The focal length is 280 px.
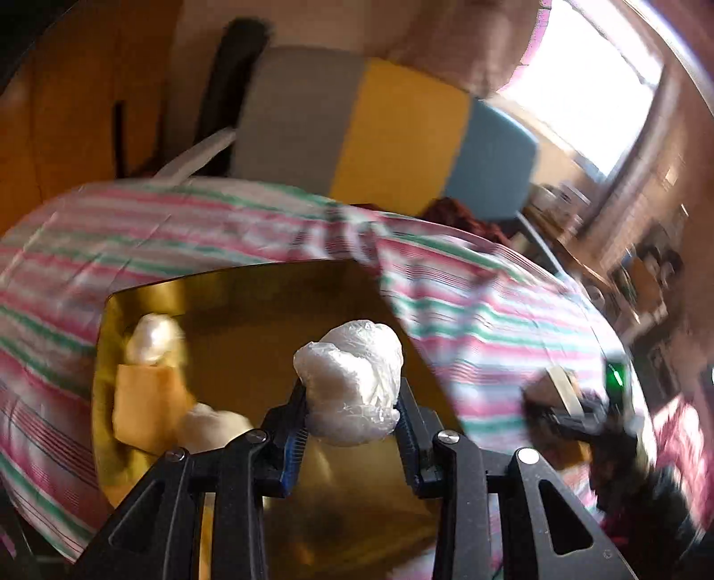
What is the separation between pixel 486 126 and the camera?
0.730 meters

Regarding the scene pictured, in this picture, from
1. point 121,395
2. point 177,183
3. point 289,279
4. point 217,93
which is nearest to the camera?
point 121,395

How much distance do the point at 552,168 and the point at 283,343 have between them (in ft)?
5.267

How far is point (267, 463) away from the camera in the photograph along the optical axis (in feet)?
0.232

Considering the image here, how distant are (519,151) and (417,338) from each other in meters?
0.974

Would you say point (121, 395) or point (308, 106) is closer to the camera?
point (121, 395)

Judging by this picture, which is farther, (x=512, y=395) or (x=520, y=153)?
(x=520, y=153)

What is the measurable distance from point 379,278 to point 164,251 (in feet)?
0.960

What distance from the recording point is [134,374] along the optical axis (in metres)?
0.168

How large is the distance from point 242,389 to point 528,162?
3.896ft

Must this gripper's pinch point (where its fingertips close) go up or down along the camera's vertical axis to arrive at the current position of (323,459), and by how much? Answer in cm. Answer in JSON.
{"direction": "down", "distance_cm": 8.9}

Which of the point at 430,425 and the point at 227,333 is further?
the point at 227,333

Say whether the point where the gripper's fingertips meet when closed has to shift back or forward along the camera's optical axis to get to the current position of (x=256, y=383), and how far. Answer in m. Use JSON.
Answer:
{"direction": "forward", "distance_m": 0.103}

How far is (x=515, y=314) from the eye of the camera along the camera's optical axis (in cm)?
43.2

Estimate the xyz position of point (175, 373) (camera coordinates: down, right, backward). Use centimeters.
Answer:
(5.0, -14.2, -18.5)

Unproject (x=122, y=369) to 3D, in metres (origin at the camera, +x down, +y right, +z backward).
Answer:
(0.047, -0.187, -0.164)

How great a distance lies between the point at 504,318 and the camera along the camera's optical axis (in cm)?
41.1

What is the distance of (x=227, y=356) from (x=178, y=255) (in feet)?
0.558

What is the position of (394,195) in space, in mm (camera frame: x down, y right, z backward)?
(-403, 150, -883)

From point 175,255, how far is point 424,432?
35.6 centimetres

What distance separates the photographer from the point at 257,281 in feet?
0.875

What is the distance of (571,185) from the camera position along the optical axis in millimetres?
882

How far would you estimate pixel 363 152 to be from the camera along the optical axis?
79.1 cm

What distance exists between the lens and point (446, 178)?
844mm

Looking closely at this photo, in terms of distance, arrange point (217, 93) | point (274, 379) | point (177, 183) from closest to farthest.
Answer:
1. point (274, 379)
2. point (177, 183)
3. point (217, 93)

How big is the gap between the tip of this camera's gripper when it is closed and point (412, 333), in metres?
0.219

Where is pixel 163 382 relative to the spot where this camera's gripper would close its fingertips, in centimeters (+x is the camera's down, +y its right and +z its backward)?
(2.1, -14.9, -4.6)
